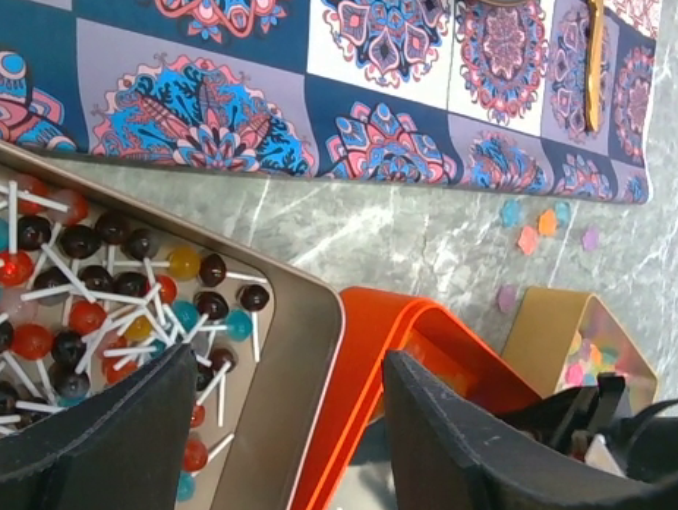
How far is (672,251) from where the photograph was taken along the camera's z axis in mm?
673

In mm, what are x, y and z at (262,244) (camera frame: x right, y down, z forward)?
(-39, -5, 295)

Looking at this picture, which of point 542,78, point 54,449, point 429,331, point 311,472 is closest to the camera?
point 54,449

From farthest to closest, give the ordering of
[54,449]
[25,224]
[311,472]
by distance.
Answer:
[311,472]
[25,224]
[54,449]

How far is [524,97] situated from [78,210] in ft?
1.12

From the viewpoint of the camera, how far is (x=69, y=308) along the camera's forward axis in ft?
0.75

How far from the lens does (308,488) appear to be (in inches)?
10.27

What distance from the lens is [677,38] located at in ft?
2.04

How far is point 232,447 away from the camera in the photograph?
0.29 metres

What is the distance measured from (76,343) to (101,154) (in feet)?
0.25

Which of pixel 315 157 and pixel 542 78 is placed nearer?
pixel 315 157

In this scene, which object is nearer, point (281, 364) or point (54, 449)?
point (54, 449)

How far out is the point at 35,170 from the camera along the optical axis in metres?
0.18

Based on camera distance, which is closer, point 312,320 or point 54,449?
point 54,449

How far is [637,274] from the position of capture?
0.61 m

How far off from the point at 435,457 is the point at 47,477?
57 mm

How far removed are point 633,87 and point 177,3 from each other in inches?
18.33

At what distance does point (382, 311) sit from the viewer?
0.29 meters

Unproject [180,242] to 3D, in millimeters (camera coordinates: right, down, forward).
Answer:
(-70, -5, 252)

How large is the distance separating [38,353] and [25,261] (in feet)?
0.12

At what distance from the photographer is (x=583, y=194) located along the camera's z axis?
19.16 inches

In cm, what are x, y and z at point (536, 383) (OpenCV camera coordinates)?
(14.4, 9.4, 41.9)

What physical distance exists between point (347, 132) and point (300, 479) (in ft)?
0.59
